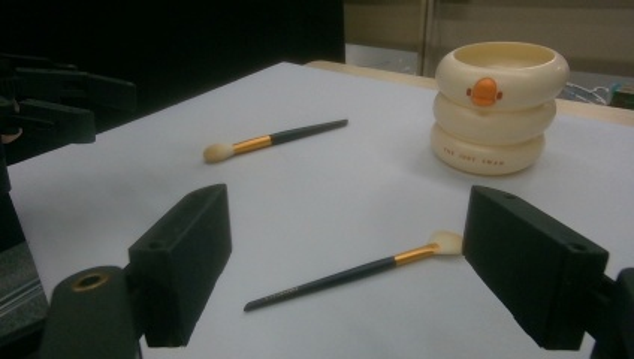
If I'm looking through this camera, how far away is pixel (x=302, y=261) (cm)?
24.6
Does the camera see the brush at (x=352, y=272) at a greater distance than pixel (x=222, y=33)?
No
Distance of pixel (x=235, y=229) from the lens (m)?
0.284
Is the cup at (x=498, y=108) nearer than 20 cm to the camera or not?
No
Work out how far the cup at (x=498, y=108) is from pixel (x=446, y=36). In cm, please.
153.4
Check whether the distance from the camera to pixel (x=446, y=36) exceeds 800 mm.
Yes
